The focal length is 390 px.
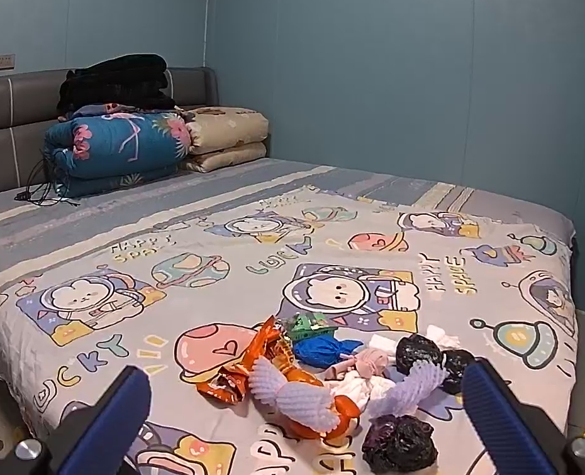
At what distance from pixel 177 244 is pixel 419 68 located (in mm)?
1490

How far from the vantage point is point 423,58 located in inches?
67.62

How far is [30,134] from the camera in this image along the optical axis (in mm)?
1607

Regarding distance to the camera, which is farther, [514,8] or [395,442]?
[514,8]

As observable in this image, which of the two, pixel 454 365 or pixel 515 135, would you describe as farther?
pixel 515 135

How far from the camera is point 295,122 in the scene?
2272 mm

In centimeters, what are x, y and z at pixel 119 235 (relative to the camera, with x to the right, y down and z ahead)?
(-50.0, -0.9, 104.4)

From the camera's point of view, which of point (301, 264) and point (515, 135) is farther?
point (515, 135)

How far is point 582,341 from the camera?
4.162ft

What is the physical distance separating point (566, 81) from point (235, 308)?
5.590 feet

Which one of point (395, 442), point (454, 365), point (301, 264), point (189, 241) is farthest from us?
point (189, 241)

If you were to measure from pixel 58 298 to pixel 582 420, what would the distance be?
1.483 m

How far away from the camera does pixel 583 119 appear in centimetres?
132.2

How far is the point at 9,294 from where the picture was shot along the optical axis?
0.680m

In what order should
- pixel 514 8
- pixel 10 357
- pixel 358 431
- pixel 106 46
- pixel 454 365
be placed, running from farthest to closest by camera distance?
1. pixel 106 46
2. pixel 514 8
3. pixel 10 357
4. pixel 454 365
5. pixel 358 431

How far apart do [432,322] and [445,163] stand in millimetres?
1384

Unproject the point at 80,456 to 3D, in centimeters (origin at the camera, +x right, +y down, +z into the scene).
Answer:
(-5.3, 5.2, 7.3)

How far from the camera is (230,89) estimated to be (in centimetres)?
252.1

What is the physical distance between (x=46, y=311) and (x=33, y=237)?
55.3cm

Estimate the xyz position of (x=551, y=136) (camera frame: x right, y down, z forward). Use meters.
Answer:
(1.177, -0.485, 1.439)

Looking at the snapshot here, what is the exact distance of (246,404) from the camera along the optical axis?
0.446 meters

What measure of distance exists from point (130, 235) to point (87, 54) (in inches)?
60.21

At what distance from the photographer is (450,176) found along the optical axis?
1805mm
